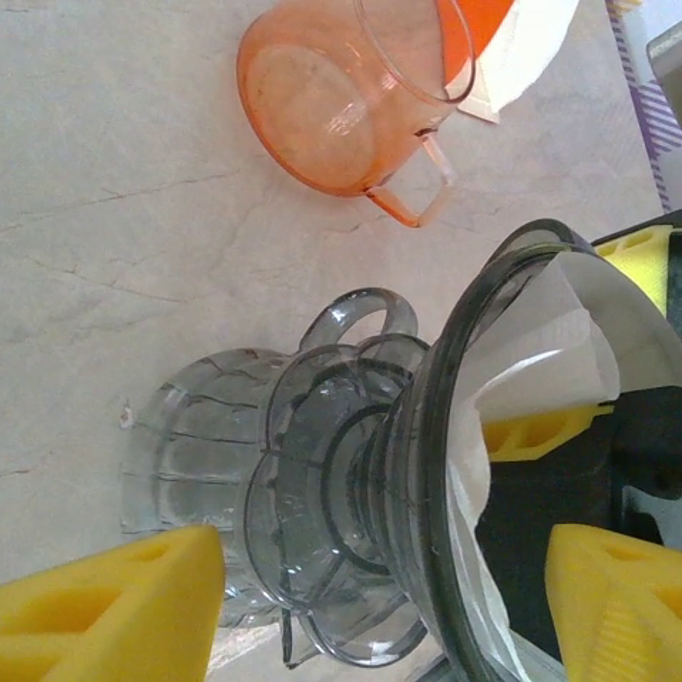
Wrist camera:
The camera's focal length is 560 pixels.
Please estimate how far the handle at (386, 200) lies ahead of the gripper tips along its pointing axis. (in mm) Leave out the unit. 226
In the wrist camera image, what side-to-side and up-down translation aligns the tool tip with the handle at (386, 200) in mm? 3 right, then 12 up
